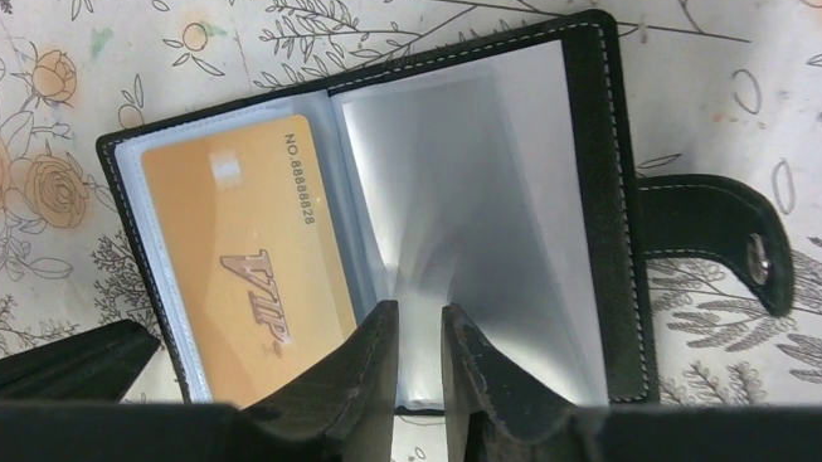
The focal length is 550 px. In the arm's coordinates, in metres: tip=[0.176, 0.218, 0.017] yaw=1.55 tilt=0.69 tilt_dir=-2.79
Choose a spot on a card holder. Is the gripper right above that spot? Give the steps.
Card holder: at (596, 214)
Spot straight below the gripper: (428, 305)
Error right in the image ≈ 0.044 m
Error up in the image ≈ 0.028 m
Image right, in the arm's axes = (cos(yaw), sin(yaw)) = (cos(1.55), sin(1.55)) = (0.021, 1.000)
Image up, in the arm's axes = (-sin(yaw), cos(yaw)) = (-1.000, 0.021)
Move = error right · image right + error up · image up = 0.044 · (0.021, 1.000) + 0.028 · (-1.000, 0.021) = (-0.027, 0.045) m
Target = tip + move = (0.176, 0.218) + (-0.027, 0.045) = (0.149, 0.263) m
Length of the move = √((-0.027)² + 0.045²) = 0.052 m
Lined up (within 0.02 m)? 0.052 ≥ 0.02, so no
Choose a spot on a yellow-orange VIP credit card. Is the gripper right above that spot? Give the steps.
Yellow-orange VIP credit card: at (237, 185)
Spot straight below the gripper: (428, 305)
Error right in the image ≈ -0.052 m
Error up in the image ≈ 0.034 m
Image right, in the arm's axes = (cos(yaw), sin(yaw)) = (cos(1.55), sin(1.55)) = (0.021, 1.000)
Image up, in the arm's axes = (-sin(yaw), cos(yaw)) = (-1.000, 0.021)
Move = error right · image right + error up · image up = -0.052 · (0.021, 1.000) + 0.034 · (-1.000, 0.021) = (-0.035, -0.051) m
Target = tip + move = (0.176, 0.218) + (-0.035, -0.051) = (0.141, 0.167) m
Length of the move = √((-0.035)² + (-0.051)²) = 0.062 m
Lined up (within 0.02 m)? 0.062 ≥ 0.02, so no
